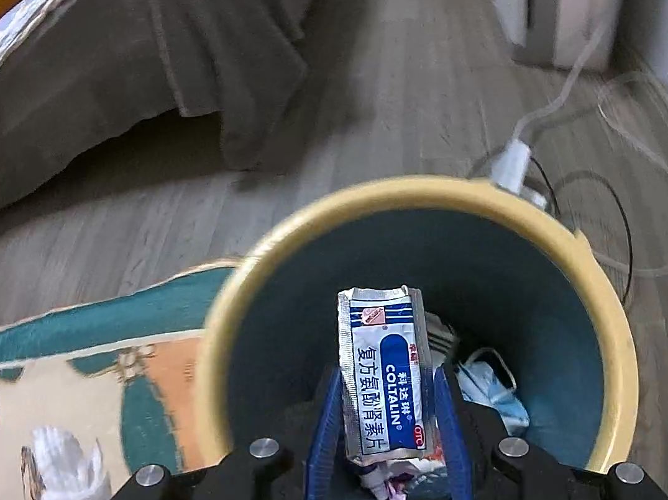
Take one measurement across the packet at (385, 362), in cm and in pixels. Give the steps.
True size ≈ 5.5 cm
Edges: (380, 289), (393, 459)
Apparent size = √((393 - 380)² + (459 - 289)²) = 170 px
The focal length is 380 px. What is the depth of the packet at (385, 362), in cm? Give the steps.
Distance from the camera = focal length × true size / apparent size = 380 × 5.5 / 170 = 12.3 cm
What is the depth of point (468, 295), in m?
0.32
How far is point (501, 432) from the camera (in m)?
0.08
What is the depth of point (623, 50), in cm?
62.4
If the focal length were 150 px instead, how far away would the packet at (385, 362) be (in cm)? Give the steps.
Distance from the camera = focal length × true size / apparent size = 150 × 5.5 / 170 = 4.9 cm
